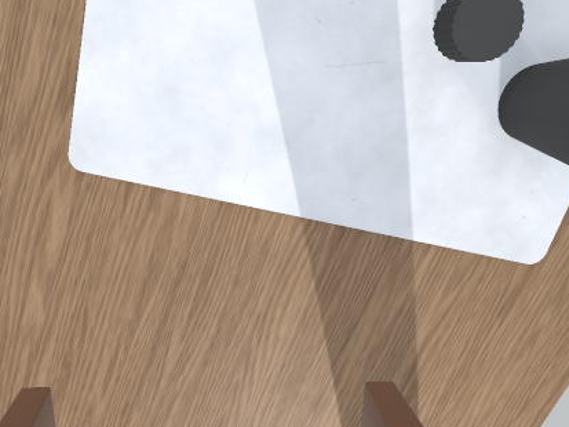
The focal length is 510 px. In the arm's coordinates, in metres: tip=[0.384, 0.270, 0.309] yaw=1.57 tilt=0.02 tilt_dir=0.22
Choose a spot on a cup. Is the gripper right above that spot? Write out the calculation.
Cup: pixel (560, 110)
Where the gripper would land: (205, 188)
Gap right in the picture: about 0.213 m
Gap up in the picture: about 0.066 m
Picture right, in the arm's axes = (cos(yaw), sin(yaw)) = (cos(1.57), sin(1.57)) = (0.001, 1.000)
Picture up, in the arm's axes = (-sin(yaw), cos(yaw)) = (-1.000, 0.001)
Move = gap right * picture right + gap up * picture up = 0.213 * (0.001, 1.000) + 0.066 * (-1.000, 0.001) = (-0.066, 0.213) m
Goal = tip + move = (0.384, 0.270) + (-0.066, 0.213) = (0.318, 0.483) m
Length of the move = sqrt((-0.066)^2 + 0.213^2) = 0.223 m
Lined up (within 0.02 m)? 0.223 >= 0.02, so no
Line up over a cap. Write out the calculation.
Cap: pixel (478, 24)
Where the gripper would land: (205, 188)
Gap right in the picture: about 0.182 m
Gap up in the picture: about 0.117 m
Picture right, in the arm's axes = (cos(yaw), sin(yaw)) = (cos(1.57), sin(1.57)) = (0.001, 1.000)
Picture up, in the arm's axes = (-sin(yaw), cos(yaw)) = (-1.000, 0.001)
Move = gap right * picture right + gap up * picture up = 0.182 * (0.001, 1.000) + 0.117 * (-1.000, 0.001) = (-0.117, 0.182) m
Goal = tip + move = (0.384, 0.270) + (-0.117, 0.182) = (0.267, 0.452) m
Length of the move = sqrt((-0.117)^2 + 0.182^2) = 0.216 m
Lined up before the move (within 0.02 m)? 0.216 >= 0.02, so no
